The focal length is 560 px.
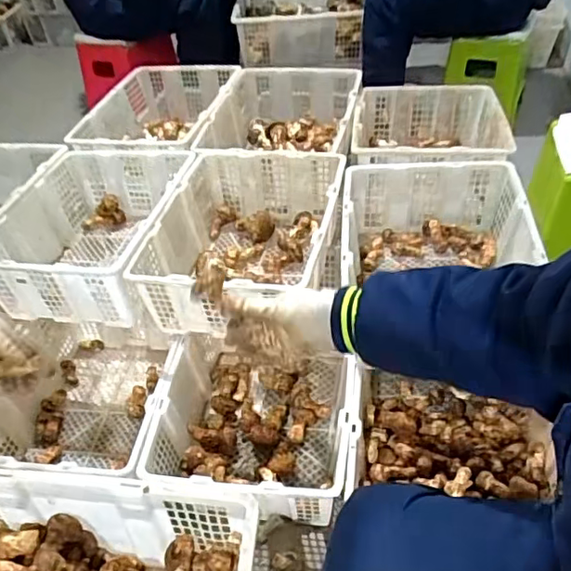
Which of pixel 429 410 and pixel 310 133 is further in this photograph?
pixel 310 133

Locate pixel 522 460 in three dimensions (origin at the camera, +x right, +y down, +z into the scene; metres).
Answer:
(0.410, 0.303, 0.936)

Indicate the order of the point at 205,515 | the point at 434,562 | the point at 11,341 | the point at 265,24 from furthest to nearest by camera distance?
the point at 265,24, the point at 11,341, the point at 205,515, the point at 434,562

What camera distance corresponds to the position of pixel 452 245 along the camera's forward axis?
1.266 meters

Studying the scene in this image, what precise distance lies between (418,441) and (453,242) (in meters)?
0.474

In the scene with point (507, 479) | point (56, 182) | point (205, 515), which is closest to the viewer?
point (205, 515)

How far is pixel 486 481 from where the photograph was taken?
0.926 meters

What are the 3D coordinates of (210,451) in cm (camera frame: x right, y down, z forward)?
(-14.8, 32.8, 106.1)

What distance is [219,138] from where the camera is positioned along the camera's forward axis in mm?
1457

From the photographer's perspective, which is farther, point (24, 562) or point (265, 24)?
point (265, 24)

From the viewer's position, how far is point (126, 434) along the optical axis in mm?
1147

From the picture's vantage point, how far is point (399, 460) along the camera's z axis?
96.3cm

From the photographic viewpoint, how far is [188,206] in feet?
4.129

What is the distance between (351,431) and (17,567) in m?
0.547

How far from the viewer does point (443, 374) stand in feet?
1.765

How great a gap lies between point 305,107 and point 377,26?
1.252 feet

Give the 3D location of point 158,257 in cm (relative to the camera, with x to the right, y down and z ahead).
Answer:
(-25.7, -5.2, 114.0)

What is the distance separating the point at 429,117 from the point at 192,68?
71.6 cm

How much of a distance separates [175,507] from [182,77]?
1.478 meters

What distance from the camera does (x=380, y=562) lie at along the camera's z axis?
1.565 feet

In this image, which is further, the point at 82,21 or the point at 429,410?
the point at 82,21

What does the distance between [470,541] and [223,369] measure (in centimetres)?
80.9

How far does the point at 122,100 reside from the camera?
5.504 ft
